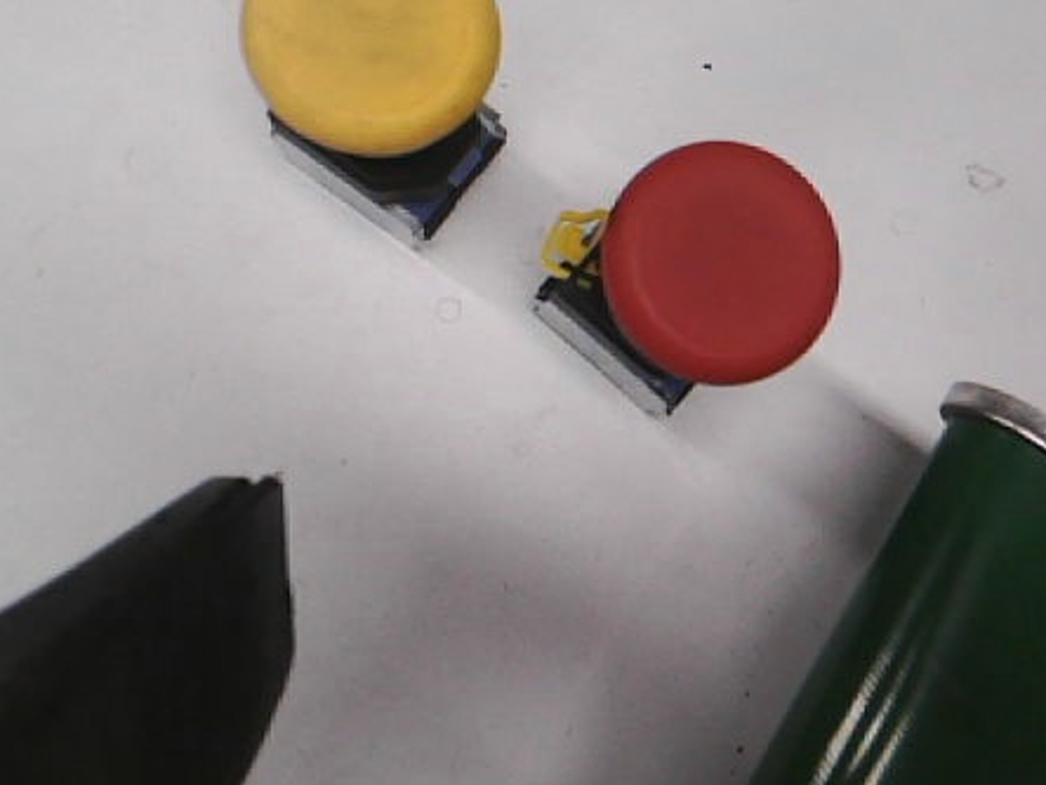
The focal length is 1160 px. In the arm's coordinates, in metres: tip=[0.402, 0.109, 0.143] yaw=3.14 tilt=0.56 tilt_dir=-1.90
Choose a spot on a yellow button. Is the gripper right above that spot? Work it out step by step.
Yellow button: at (373, 27)
Spot straight below the gripper: (532, 543)
Gap right in the image ≈ -0.036 m
Gap up in the image ≈ 0.080 m
Image right, in the arm's axes = (cos(yaw), sin(yaw)) = (cos(3.14), sin(3.14)) = (-1.000, 0.002)
Image up, in the arm's axes = (-sin(yaw), cos(yaw)) = (-0.002, -1.000)
Move = gap right * image right + gap up * image up = -0.036 * (-1.000, 0.002) + 0.080 * (-0.002, -1.000) = (0.036, -0.080) m
Target = tip + move = (0.402, 0.109) + (0.036, -0.080) = (0.438, 0.029) m
Length of the move = sqrt(0.036^2 + (-0.080)^2) = 0.088 m
Lined up (within 0.02 m)? 0.088 >= 0.02, so no
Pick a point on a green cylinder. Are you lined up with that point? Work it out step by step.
Green cylinder: at (934, 769)
Spot straight below the gripper: (532, 543)
Gap right in the image ≈ 0.055 m
Gap up in the image ≈ -0.029 m
Image right, in the arm's axes = (cos(yaw), sin(yaw)) = (cos(3.14), sin(3.14)) = (-1.000, 0.002)
Image up, in the arm's axes = (-sin(yaw), cos(yaw)) = (-0.002, -1.000)
Move = gap right * image right + gap up * image up = 0.055 * (-1.000, 0.002) + (-0.029) * (-0.002, -1.000) = (-0.055, 0.029) m
Target = tip + move = (0.402, 0.109) + (-0.055, 0.029) = (0.347, 0.138) m
Length of the move = sqrt((-0.055)^2 + 0.029^2) = 0.062 m
Lined up (within 0.02 m)? 0.062 >= 0.02, so no
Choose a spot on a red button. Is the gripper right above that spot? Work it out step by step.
Red button: at (717, 251)
Spot straight below the gripper: (532, 543)
Gap right in the image ≈ 0.018 m
Gap up in the image ≈ 0.049 m
Image right, in the arm's axes = (cos(yaw), sin(yaw)) = (cos(3.14), sin(3.14)) = (-1.000, 0.002)
Image up, in the arm's axes = (-sin(yaw), cos(yaw)) = (-0.002, -1.000)
Move = gap right * image right + gap up * image up = 0.018 * (-1.000, 0.002) + 0.049 * (-0.002, -1.000) = (-0.018, -0.049) m
Target = tip + move = (0.402, 0.109) + (-0.018, -0.049) = (0.384, 0.060) m
Length of the move = sqrt((-0.018)^2 + (-0.049)^2) = 0.052 m
Lined up (within 0.02 m)? 0.052 >= 0.02, so no
